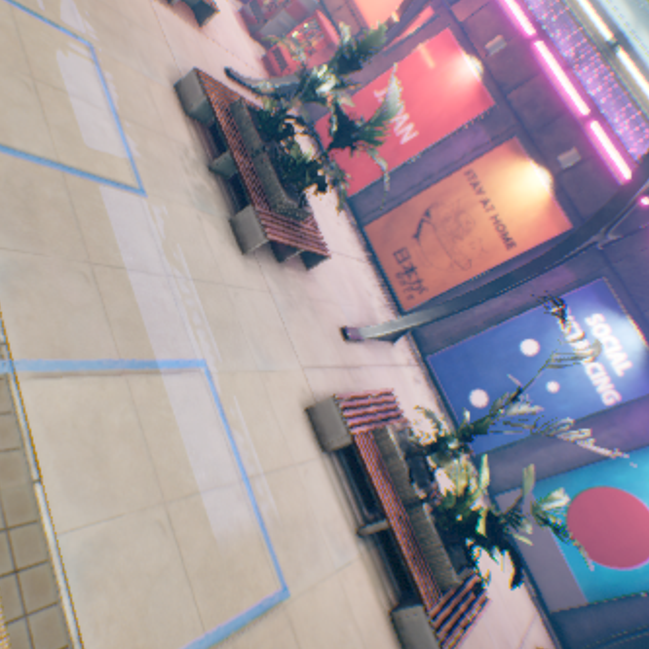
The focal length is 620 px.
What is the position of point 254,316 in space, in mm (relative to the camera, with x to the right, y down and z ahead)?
(-1234, -156, 10424)

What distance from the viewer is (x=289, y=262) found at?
1281cm

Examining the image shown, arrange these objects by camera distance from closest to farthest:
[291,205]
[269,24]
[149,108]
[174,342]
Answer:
[174,342]
[149,108]
[291,205]
[269,24]

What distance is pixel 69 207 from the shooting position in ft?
24.4

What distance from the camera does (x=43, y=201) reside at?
7081mm

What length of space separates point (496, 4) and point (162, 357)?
45.0 feet

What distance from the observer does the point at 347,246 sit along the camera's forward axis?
16.7m

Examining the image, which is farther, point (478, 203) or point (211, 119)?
point (478, 203)

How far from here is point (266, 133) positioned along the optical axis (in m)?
12.3

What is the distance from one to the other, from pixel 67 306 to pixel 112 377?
95 cm

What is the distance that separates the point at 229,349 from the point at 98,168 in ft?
10.7

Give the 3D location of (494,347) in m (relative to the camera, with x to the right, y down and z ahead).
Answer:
(3.89, 0.49, 16.11)

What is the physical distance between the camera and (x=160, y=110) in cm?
1097

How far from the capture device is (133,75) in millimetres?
10667

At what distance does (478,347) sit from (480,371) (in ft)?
1.86

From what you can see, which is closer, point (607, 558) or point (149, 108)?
point (149, 108)

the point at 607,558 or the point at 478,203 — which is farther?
the point at 478,203

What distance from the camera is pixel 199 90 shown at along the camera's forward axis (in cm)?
1165

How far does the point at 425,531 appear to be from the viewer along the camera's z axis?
10.3 meters

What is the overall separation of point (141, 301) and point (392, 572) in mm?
6002

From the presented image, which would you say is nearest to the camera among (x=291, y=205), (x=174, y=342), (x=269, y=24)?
(x=174, y=342)

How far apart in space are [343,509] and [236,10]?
50.7 ft

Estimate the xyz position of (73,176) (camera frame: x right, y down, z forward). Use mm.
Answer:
(-3380, -2001, 7806)
